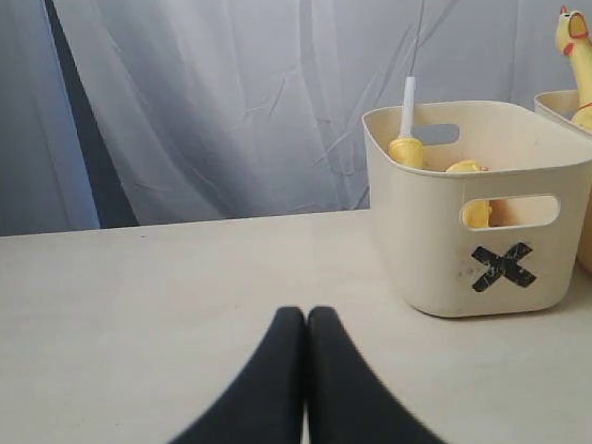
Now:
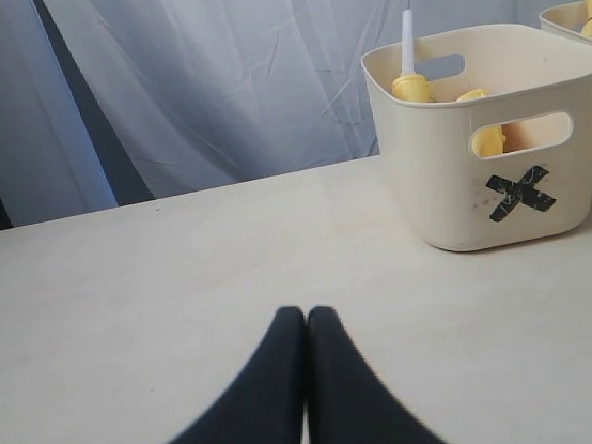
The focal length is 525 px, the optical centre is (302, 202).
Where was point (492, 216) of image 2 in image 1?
[474, 286]
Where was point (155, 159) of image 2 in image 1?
[146, 185]
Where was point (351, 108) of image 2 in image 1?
[345, 160]
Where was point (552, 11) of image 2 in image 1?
[547, 95]
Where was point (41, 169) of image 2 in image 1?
[28, 181]
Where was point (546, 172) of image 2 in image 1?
[530, 250]
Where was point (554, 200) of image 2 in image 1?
[534, 278]
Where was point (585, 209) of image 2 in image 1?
[563, 289]
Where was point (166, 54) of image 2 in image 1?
[172, 85]
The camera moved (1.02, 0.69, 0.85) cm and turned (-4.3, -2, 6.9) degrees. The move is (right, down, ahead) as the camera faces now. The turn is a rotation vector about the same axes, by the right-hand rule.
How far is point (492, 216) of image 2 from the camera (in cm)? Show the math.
Match in image 1: (474, 286)
Lens distortion: small
Without the rotation = (474, 286) rotated by (4.3, 2, -6.9) degrees = (500, 224)
Shift in x = 500 - 492 = 8 px, too small to triangulate
Depth by eye: about 44.9 cm
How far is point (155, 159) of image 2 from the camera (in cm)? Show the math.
Match in image 1: (146, 185)
Lens distortion: small
Without the rotation = (146, 185) rotated by (4.3, 2, -6.9) degrees = (162, 164)
Shift in x = 162 - 155 = 7 px, too small to triangulate
Depth by eye: about 97.2 cm
